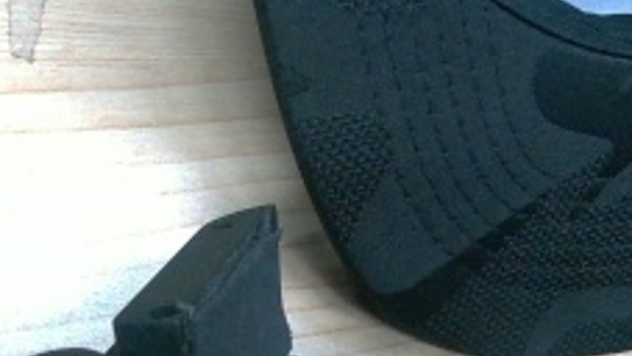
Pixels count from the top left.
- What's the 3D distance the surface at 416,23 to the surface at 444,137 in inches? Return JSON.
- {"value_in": 0.9}
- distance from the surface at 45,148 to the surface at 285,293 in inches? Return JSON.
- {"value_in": 2.4}
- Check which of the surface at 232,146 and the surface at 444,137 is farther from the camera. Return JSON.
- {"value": "surface at 232,146"}
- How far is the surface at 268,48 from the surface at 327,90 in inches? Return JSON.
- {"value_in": 0.5}
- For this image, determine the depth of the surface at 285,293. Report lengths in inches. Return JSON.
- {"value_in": 5.2}
